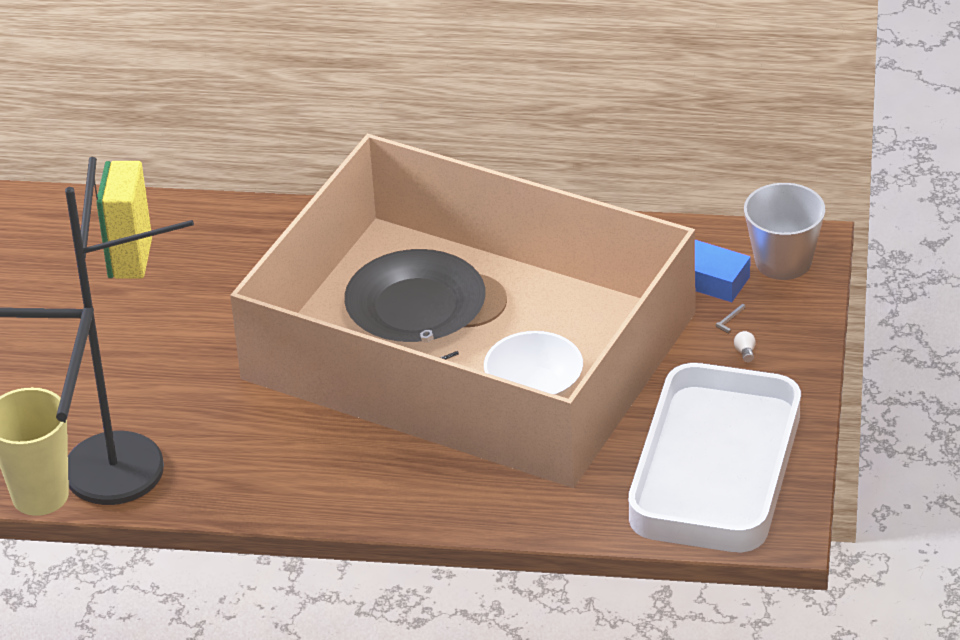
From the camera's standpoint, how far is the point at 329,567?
182.91 inches

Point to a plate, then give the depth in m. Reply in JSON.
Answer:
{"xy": [414, 295], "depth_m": 3.744}

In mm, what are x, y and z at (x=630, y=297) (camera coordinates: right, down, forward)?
(165, -25, 3738)

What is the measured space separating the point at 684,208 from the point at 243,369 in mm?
831

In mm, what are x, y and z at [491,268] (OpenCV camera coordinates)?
(13, -57, 3785)

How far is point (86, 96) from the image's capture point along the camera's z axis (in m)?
4.29

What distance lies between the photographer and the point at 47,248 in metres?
3.85

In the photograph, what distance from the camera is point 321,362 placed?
358.9 centimetres

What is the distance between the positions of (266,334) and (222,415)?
102 mm

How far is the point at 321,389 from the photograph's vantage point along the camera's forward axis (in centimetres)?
361.7

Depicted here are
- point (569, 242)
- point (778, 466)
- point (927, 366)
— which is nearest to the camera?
point (778, 466)

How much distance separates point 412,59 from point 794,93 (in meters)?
0.47

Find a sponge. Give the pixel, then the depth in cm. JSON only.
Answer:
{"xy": [124, 218], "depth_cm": 348.7}

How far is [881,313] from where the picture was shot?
4.99 m

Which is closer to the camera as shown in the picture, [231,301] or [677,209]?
[231,301]

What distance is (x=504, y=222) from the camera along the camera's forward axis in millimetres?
3763

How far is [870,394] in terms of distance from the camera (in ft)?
15.94

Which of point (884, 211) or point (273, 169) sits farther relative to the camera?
point (884, 211)

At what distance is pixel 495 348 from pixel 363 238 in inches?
10.78
